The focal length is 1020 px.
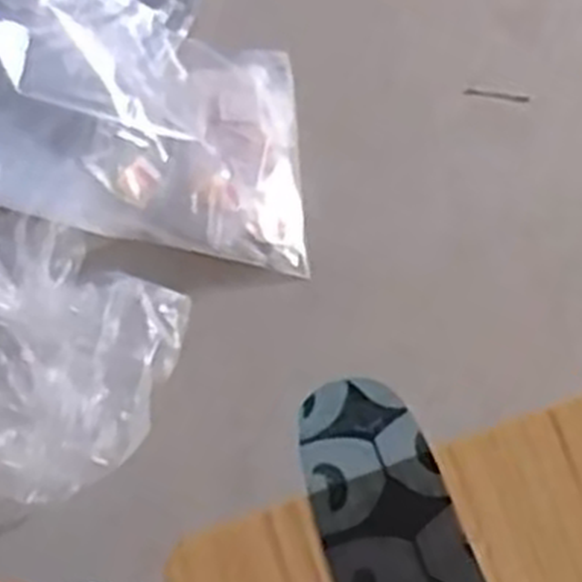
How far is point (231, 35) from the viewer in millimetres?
1202

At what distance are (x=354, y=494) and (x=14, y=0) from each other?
0.686 metres

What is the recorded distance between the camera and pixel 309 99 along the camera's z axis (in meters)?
1.164

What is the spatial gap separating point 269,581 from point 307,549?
0.021 metres

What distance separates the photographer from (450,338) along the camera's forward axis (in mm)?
1023

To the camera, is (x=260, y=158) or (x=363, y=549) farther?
(x=260, y=158)

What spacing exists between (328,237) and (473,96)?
237 millimetres

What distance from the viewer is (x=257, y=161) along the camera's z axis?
1055 mm

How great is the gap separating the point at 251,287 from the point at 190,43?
0.282 metres

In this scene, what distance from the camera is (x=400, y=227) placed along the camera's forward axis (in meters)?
1.087

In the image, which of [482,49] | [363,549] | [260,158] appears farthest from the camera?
[482,49]

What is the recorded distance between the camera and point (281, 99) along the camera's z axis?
111.3 centimetres

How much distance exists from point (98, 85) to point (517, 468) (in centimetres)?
68.8

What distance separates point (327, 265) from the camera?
107.0cm

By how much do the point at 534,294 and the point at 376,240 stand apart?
176mm

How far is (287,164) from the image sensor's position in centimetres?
107.8

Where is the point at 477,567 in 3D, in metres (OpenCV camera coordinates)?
(0.081, 0.120, 0.429)

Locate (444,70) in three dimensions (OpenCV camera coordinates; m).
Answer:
(0.175, -0.248, 1.165)

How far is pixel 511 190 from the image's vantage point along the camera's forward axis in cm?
108.4

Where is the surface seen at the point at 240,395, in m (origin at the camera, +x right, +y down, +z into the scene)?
(-0.046, 0.098, 0.955)

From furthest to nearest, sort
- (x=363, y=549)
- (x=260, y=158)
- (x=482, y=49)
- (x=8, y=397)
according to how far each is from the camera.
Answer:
1. (x=482, y=49)
2. (x=260, y=158)
3. (x=8, y=397)
4. (x=363, y=549)

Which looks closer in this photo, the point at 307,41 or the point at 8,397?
the point at 8,397
